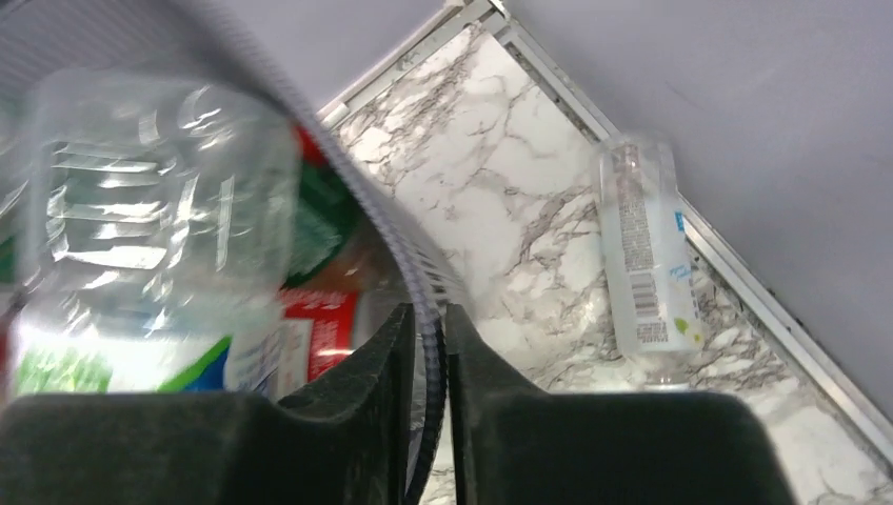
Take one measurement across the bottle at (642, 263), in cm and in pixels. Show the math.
Actual size: about 6.1 cm
Endpoints: (605, 269), (686, 256)
Size in pixels = sqrt((686 - 605)^2 + (269 - 256)^2) = 82 px
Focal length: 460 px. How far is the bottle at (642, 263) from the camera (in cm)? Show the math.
Depth = focal length * actual size / size in pixels = 460 * 6.1 / 82 = 34.2 cm
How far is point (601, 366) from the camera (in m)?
0.39
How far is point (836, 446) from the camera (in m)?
0.34
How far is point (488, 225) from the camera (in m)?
0.43
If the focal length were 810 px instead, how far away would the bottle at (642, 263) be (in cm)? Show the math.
Depth = focal length * actual size / size in pixels = 810 * 6.1 / 82 = 60.3 cm
